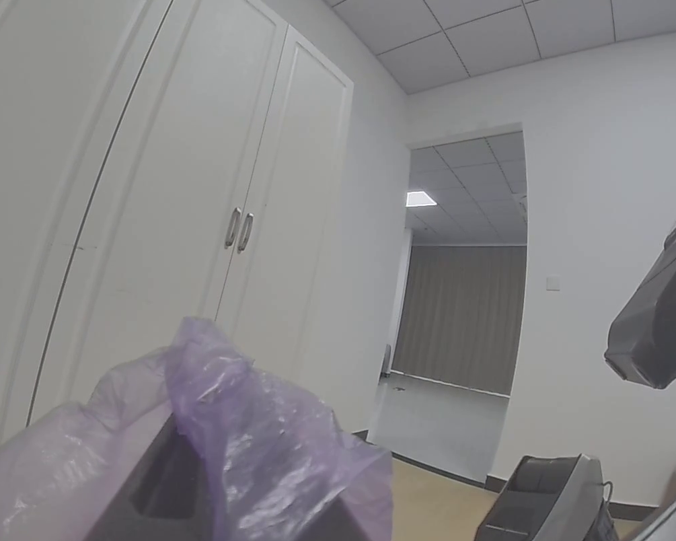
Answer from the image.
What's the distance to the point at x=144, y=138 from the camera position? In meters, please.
0.654
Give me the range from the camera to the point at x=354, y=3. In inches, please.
81.0
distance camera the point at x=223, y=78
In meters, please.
0.812
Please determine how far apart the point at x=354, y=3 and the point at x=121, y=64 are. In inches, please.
83.8
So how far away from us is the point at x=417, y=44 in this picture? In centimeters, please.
241.5
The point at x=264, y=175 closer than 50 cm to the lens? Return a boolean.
False
